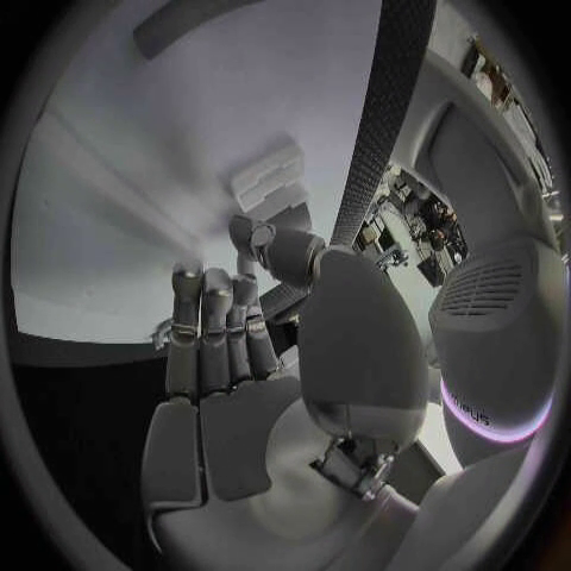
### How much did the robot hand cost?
The photo can't show its price.

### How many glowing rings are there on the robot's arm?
One.

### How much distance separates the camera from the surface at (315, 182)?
about 145 mm

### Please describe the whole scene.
A grey robot hand with jointed fingers reaches over a pale, smooth surface, seen through a round wide-angle lens. A small whitish block with a stepped shape is near the thumb tip. On the right are the robot's arm and a cluttered background.

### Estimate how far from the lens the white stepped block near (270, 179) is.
about 114 mm

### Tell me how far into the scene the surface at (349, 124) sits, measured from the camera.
about 100 mm

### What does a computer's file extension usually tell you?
It usually tells you what type of file it is.

